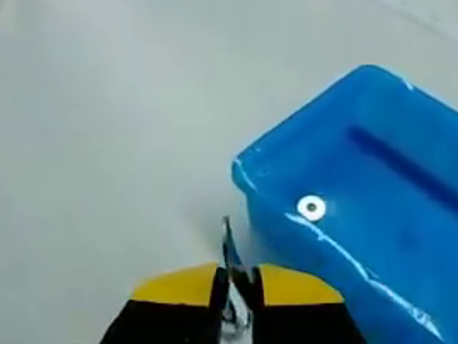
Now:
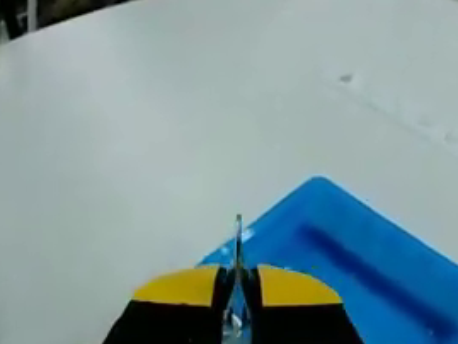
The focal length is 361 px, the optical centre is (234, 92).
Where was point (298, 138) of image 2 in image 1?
[334, 46]
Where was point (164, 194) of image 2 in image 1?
[185, 104]
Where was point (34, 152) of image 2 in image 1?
[39, 75]
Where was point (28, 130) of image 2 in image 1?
[33, 55]
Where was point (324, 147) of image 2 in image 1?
[363, 54]
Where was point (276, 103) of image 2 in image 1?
[306, 13]
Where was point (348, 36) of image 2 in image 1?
out of view
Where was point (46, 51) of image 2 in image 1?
out of view
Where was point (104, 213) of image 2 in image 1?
[116, 128]
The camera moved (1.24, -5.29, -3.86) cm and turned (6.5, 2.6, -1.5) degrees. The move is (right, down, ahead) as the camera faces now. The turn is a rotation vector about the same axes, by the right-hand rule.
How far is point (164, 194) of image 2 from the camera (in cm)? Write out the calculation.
Match in image 1: (185, 104)
Lens distortion: too large to triangulate
Estimated depth ≈ 31.3 cm
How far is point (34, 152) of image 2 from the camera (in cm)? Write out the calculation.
Match in image 1: (39, 75)
Lens distortion: too large to triangulate
Estimated depth ≈ 35.2 cm
